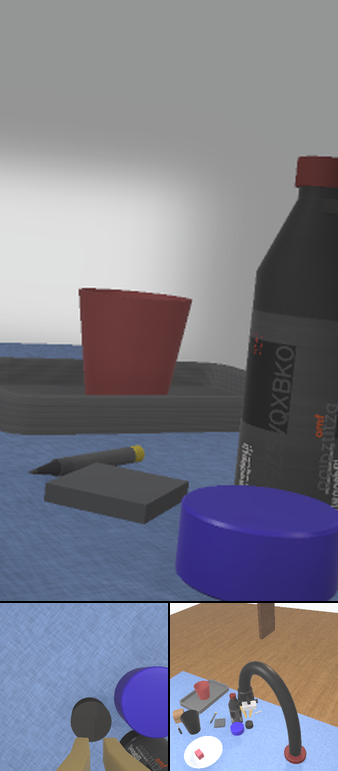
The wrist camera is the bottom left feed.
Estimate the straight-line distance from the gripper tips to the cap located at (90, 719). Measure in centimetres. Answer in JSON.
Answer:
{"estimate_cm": 3.8}
